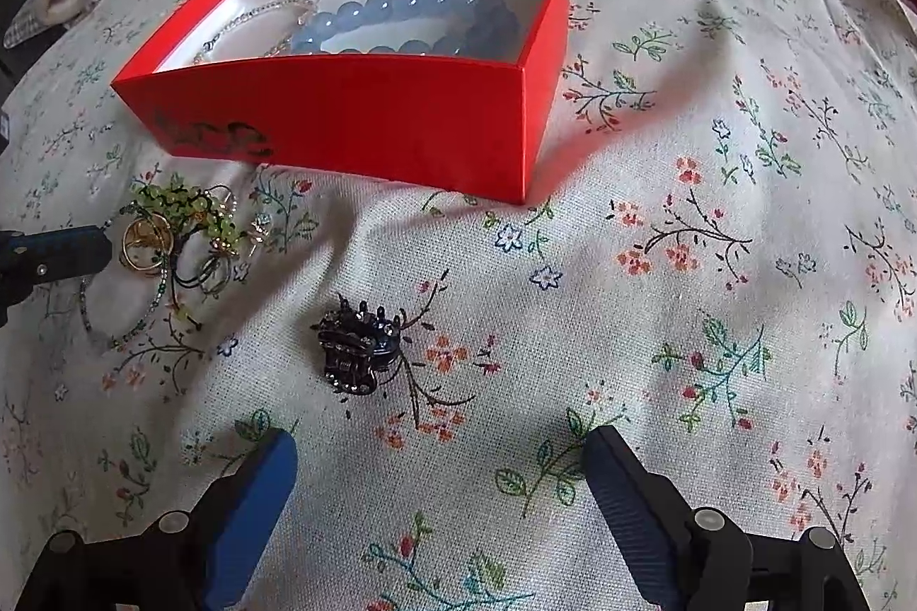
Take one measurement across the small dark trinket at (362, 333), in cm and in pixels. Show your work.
True size ≈ 2.5 cm
Endpoints: (329, 379), (381, 308)
Size in pixels = √((381 - 329)² + (379 - 308)²) = 88 px
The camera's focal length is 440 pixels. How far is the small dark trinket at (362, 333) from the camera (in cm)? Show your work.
Distance = focal length × true size / size in pixels = 440 × 2.5 / 88 = 12.5 cm
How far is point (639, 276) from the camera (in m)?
0.132
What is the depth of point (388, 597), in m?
0.097
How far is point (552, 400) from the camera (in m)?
0.120
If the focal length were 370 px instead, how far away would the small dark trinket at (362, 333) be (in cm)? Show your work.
Distance = focal length × true size / size in pixels = 370 × 2.5 / 88 = 10.5 cm
